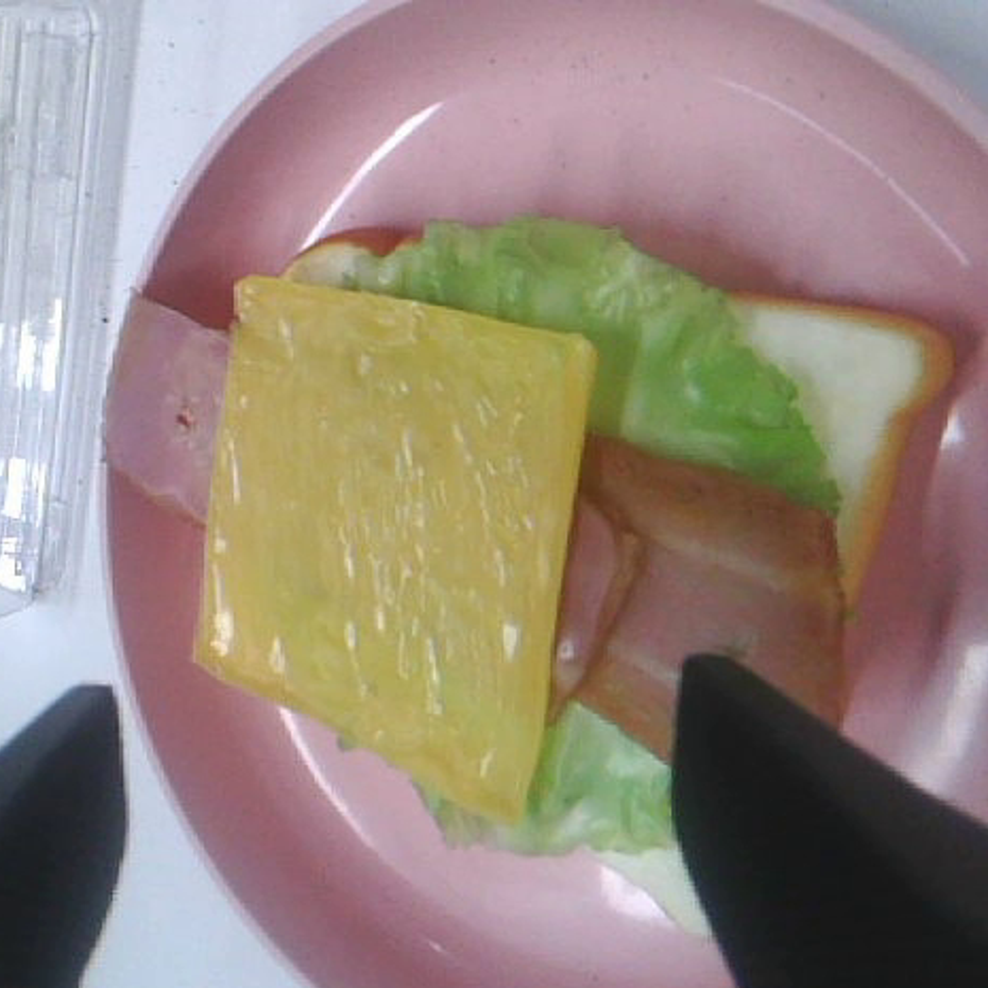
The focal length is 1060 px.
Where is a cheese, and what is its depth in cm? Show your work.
Pixel: (400, 457)
Opposite edges: (358, 743), (419, 305)
Apparent span = √((419 − 358)² + (743 − 305)²) = 442 px
Actual span ≈ 8.4 cm
Depth = focal length × actual span / apparent span = 1060 × 8.4 / 442 = 20.1 cm
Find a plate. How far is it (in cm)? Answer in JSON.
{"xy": [768, 147], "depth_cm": 17.7}
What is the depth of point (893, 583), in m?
0.174
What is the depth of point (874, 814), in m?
0.082
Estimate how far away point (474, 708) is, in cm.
19.2
